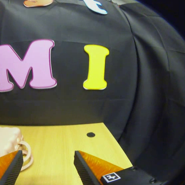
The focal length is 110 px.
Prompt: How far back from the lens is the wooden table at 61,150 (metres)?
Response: 0.466 metres

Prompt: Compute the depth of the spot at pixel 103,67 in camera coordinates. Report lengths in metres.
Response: 0.669 metres

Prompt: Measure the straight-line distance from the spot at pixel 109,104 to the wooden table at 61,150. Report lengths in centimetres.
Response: 46.2 centimetres

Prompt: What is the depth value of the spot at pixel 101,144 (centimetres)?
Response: 56.2 centimetres

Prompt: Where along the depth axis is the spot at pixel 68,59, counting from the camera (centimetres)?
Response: 56.4 centimetres

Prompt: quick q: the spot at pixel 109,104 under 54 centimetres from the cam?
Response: no

